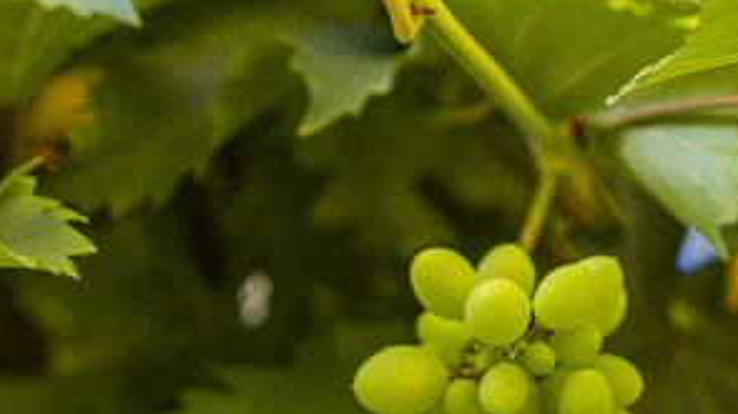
In this image, the surface at (x=126, y=159) is behind the green grape at (x=400, y=382) by roughly 14.2 cm.
Relative to the camera, the surface at (x=658, y=28) sits at a depth of 59.2 cm.
A string stretched from the surface at (x=126, y=159) to the green grape at (x=400, y=382) would measure 18.2 cm.
Along the depth axis, the surface at (x=427, y=114) lies beyond the surface at (x=493, y=390) by 17.3 cm.
The straight-line distance between the surface at (x=658, y=28) and the surface at (x=493, y=390) is 12.1 cm.
